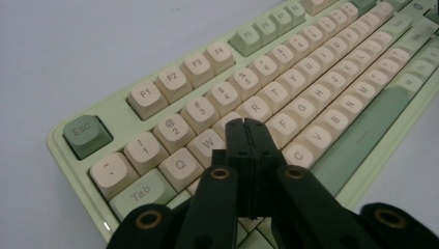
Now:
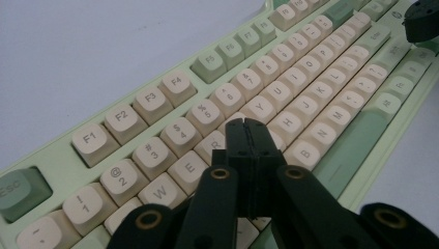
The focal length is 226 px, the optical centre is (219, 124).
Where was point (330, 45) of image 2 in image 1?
[355, 30]
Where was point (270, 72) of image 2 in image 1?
[302, 49]
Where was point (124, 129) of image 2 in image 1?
[174, 88]
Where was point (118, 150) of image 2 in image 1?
[168, 107]
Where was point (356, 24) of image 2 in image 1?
[380, 12]
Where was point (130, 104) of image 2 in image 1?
[180, 67]
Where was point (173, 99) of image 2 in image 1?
[216, 66]
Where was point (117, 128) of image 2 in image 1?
[169, 86]
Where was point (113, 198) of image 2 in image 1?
[167, 145]
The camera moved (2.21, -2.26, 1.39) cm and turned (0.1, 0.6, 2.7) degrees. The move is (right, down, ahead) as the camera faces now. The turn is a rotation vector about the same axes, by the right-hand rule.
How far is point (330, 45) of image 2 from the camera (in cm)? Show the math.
In image 1: (355, 30)
Lens distortion: small
With the camera's turn undone = (355, 30) rotated by (-0.1, -0.6, -2.7) degrees = (347, 25)
Disparity in y = 25 - 45 = -20 px
Pixels from centre = 25 - 124 = -99 px
Depth = (focal length * move down - pixels from centre * move ahead) / disparity = (226 * (-2.26) - (-99) * 1.39) / (-20) = (-510.76 - (-137.61)) / (-20) = -373.15 / (-20) = 18.7 cm
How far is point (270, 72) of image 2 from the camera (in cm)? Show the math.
In image 1: (302, 49)
Lens distortion: small
With the camera's turn undone = (302, 49) rotated by (-0.1, -0.6, -2.7) degrees = (296, 46)
Disparity in x = 296 - 270 = 26 px
Pixels from centre = 296 - 219 = 77 px
Depth = (focal length * move right - pixels from centre * move ahead) / disparity = (226 * 2.21 - 77 * 1.39) / 26 = (499.46 - 107.03) / 26 = 392.43 / 26 = 15.1 cm
